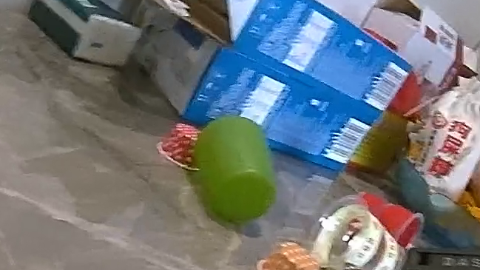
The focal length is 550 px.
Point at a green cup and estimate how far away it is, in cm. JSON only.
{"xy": [237, 187], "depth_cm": 46.5}
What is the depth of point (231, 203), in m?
0.473
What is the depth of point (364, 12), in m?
1.007
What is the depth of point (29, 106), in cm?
49.4
